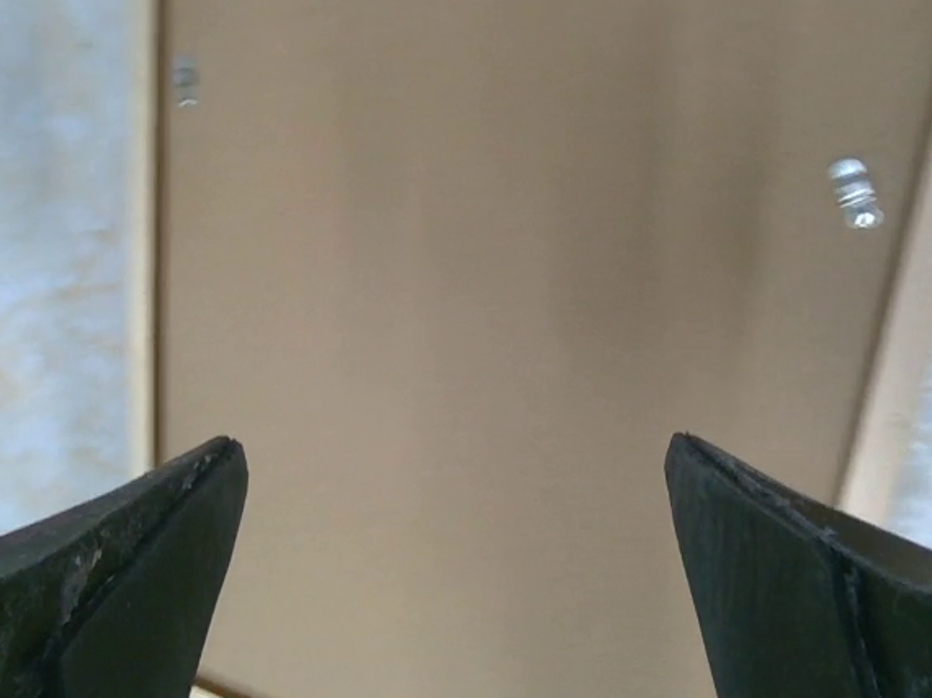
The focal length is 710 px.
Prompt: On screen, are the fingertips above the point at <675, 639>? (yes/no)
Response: Yes.

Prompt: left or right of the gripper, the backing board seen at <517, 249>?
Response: Right.

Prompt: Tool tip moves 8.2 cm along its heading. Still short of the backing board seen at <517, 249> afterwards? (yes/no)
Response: Yes.

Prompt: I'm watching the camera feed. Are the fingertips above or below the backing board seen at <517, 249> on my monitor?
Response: Below.

